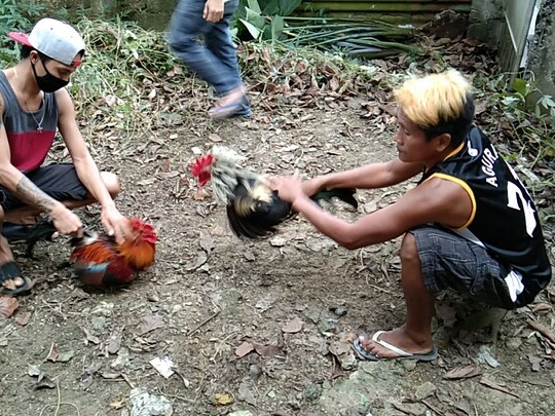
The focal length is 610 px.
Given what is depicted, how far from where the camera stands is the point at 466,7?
666 cm

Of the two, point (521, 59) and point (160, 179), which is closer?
point (160, 179)

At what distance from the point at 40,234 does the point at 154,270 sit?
693 mm

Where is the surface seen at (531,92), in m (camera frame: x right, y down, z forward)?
(2.17, -0.98, 5.35)

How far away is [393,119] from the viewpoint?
5099 mm

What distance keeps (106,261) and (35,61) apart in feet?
3.61

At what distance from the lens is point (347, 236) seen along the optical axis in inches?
112

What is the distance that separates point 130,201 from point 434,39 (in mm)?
3998

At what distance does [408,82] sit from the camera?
9.04 ft

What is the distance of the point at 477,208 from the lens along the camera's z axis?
8.93 ft

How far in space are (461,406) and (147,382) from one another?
149cm

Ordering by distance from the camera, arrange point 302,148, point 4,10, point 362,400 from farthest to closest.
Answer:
point 4,10 → point 302,148 → point 362,400

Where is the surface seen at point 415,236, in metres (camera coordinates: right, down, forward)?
(0.62, 0.13, 2.80)

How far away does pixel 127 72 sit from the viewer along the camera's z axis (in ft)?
17.8

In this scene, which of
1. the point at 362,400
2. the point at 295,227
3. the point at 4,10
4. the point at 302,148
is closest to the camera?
the point at 362,400

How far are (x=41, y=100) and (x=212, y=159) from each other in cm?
101

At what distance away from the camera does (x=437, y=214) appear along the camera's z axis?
2.69 m

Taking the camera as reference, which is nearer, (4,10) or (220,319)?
(220,319)

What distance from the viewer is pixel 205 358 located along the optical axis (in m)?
3.05

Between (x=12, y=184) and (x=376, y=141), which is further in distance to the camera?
(x=376, y=141)

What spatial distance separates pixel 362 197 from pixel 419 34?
311 cm

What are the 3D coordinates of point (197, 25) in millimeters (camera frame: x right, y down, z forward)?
(-585, -1343, 4473)

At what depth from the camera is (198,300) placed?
11.2 ft
